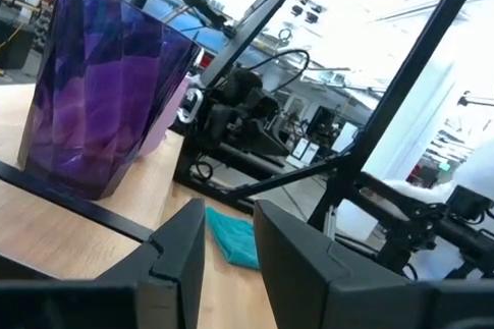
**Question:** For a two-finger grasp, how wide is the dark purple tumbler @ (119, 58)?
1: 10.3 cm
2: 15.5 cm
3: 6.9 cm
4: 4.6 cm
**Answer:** 3

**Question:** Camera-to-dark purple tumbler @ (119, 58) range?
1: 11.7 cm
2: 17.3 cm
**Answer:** 2

